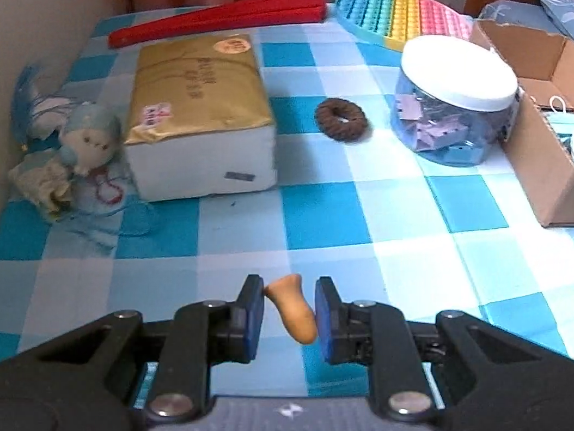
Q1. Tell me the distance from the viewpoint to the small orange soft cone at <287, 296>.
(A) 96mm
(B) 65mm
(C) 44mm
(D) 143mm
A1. D

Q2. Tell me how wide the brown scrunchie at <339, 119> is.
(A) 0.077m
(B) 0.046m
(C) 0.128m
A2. B

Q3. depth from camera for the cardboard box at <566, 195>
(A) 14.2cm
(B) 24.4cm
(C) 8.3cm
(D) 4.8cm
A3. B

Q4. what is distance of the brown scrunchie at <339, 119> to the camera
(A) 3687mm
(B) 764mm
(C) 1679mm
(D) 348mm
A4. D

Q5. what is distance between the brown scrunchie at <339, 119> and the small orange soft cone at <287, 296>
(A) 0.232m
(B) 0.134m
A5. A

